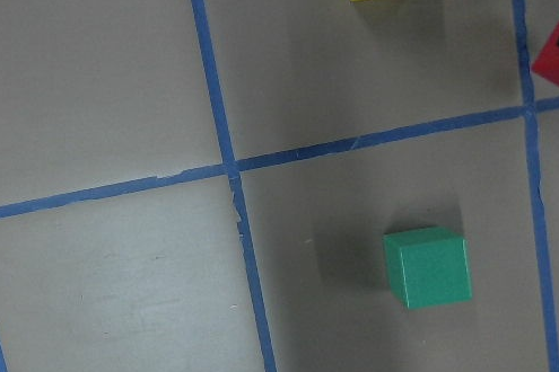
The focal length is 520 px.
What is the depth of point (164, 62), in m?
0.424
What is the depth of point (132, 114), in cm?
43.2
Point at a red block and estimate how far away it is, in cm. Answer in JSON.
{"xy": [552, 64], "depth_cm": 35.6}
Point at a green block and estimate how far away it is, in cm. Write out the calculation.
Location: (427, 262)
Edge pixels: (387, 273), (466, 261)
Apparent size = sqrt((466 - 387)^2 + (273 - 261)^2) = 80 px
Real size: about 6.0 cm
Depth = focal length * real size / apparent size = 520 * 6.0 / 80 = 39.0 cm
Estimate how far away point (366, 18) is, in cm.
41.0
